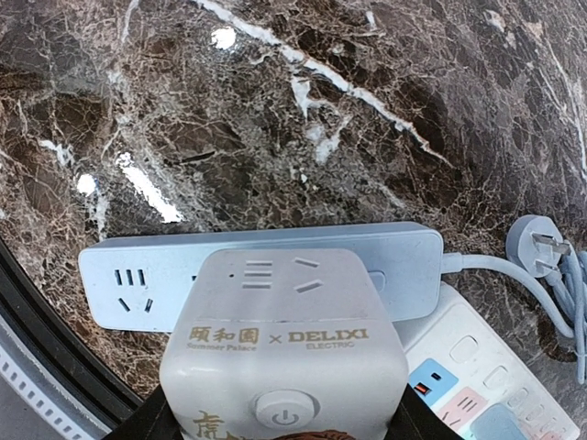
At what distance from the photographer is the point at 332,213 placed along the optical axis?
15.3cm

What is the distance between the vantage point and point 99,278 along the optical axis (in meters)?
0.131

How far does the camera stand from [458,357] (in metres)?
0.139

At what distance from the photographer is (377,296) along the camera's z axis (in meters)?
0.083

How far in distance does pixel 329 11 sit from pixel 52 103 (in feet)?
0.529

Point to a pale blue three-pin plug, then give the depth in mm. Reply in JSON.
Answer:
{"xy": [534, 245], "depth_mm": 138}

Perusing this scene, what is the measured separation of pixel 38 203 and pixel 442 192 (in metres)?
0.233

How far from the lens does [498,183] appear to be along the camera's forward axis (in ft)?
0.493

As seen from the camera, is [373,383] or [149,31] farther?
[149,31]

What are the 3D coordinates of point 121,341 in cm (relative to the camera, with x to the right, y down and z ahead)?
(-10.2, 7.5, 16.8)

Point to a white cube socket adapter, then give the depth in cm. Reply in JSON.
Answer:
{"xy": [284, 330], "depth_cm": 6.9}

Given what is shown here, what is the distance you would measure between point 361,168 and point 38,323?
234 millimetres

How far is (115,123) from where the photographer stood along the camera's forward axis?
0.468 ft

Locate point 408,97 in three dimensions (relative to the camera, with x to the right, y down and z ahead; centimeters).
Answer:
(6.2, -6.2, 14.2)

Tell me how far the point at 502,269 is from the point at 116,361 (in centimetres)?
24.3

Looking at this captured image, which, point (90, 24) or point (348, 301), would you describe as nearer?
point (348, 301)

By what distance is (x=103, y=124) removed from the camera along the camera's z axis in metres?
0.143

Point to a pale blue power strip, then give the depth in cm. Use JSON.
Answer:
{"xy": [415, 271], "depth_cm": 12.6}

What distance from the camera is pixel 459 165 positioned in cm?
14.8
